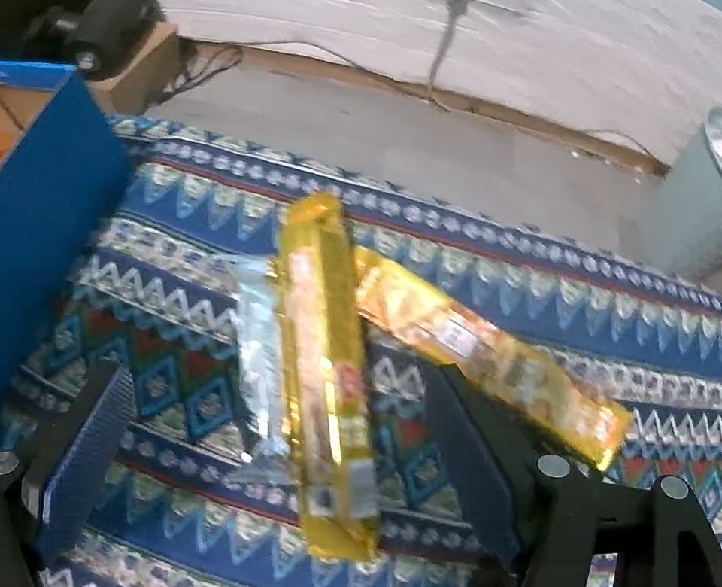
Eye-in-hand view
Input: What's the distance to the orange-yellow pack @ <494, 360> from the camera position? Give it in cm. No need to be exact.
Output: Roughly 28 cm.
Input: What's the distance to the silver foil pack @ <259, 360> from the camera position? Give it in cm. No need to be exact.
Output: Roughly 27 cm.
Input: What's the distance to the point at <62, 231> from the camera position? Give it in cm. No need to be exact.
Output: Roughly 26 cm.
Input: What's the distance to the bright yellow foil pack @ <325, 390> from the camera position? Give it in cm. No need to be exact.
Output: Roughly 25 cm.
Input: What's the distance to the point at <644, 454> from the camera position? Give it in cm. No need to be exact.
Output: Roughly 29 cm.
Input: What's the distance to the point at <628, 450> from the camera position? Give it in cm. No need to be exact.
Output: Roughly 29 cm.
